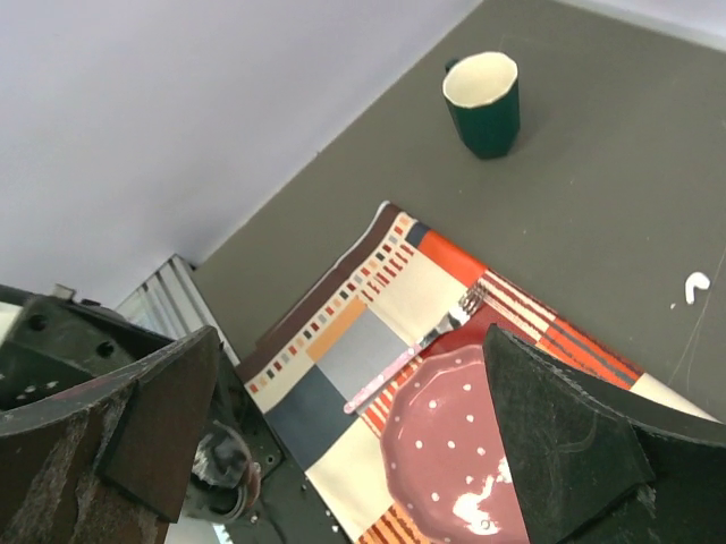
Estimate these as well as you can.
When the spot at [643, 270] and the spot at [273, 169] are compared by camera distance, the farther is the spot at [273, 169].
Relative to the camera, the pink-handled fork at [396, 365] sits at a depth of fifty-one centimetres.
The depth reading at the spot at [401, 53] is seventy-six centimetres.
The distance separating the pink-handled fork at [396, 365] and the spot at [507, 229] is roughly twenty-one centimetres.
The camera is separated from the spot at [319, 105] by seventy-three centimetres.
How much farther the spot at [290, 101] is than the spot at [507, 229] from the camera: sixteen centimetres.
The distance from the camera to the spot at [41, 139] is fifty-four centimetres.
